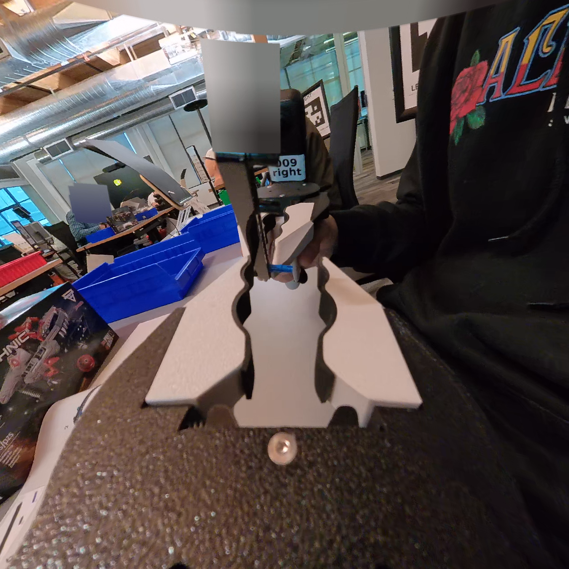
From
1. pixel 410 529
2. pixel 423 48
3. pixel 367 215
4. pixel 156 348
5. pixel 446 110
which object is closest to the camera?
pixel 410 529

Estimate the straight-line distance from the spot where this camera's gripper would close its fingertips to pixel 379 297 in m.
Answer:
0.23

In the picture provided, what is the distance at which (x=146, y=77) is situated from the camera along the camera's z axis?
461.8cm

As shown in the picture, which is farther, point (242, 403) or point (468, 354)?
point (242, 403)

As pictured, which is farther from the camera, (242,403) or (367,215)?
(367,215)

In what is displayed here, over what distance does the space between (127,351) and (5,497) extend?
0.20 meters

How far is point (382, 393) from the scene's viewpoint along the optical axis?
6.5cm

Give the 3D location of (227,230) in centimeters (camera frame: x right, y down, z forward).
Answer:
(-19.1, -18.3, 80.2)

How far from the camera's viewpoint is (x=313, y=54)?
4.99 meters

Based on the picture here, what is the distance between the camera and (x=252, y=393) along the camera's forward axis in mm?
266

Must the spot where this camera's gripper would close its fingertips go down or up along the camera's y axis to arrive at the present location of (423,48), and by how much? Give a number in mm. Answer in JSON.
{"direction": "up", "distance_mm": 495}

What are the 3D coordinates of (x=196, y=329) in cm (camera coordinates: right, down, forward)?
(-3.1, 1.6, 8.5)

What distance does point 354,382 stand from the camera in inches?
2.65

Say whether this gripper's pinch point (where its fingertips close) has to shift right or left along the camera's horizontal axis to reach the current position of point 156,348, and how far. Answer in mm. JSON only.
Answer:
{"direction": "left", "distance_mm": 41}

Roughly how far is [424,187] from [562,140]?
149mm

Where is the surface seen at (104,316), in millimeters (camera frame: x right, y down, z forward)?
(-423, 75, 561)

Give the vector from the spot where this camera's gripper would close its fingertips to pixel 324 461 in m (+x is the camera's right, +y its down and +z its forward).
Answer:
(0.008, 0.050, -0.105)

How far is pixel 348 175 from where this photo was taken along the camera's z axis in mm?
1092

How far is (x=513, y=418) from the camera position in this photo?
0.17m

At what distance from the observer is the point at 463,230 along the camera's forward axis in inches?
8.72

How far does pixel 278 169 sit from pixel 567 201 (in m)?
0.23

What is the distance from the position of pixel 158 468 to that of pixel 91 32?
4.32 m

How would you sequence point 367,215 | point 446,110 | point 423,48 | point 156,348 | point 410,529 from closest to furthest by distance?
point 410,529 < point 156,348 < point 446,110 < point 367,215 < point 423,48

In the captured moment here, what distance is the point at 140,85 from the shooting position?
486.0 centimetres

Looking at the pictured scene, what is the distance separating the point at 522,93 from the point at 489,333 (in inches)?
6.36

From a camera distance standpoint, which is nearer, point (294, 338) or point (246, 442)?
point (246, 442)
